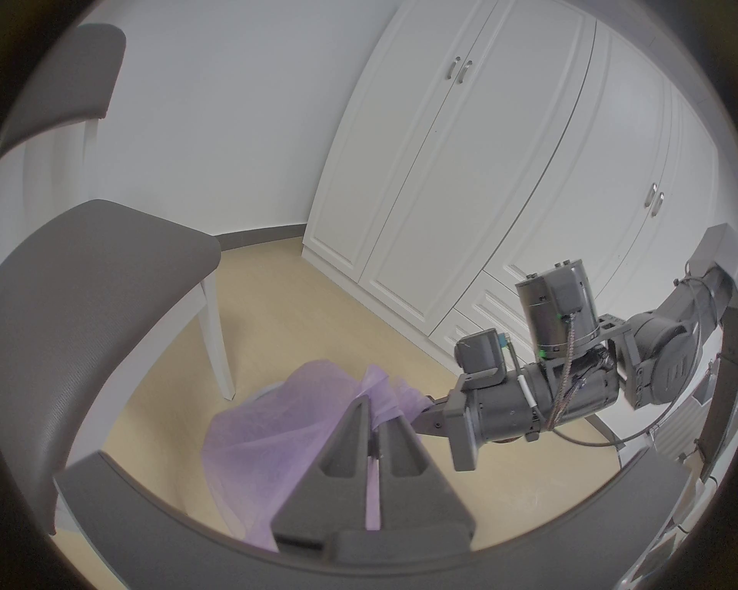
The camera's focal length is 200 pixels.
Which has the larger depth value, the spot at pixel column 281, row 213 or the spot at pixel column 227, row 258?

The spot at pixel column 281, row 213.

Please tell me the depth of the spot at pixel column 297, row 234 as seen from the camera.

~1.233 m.

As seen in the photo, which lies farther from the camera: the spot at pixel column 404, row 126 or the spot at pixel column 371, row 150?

The spot at pixel column 371, row 150.

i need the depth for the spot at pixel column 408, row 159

~0.630 m.

